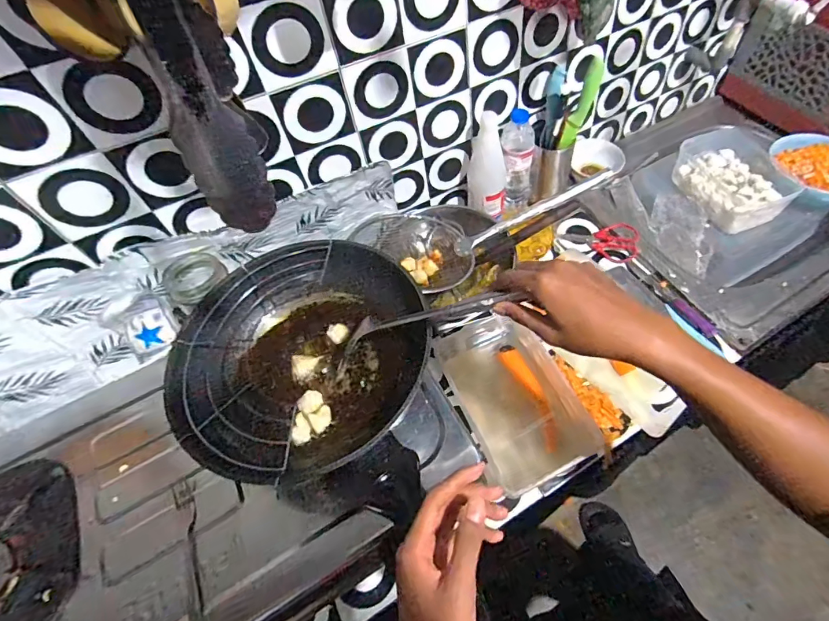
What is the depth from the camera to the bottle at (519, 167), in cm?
87.7
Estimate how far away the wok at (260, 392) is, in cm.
58.3
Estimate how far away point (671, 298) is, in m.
0.818
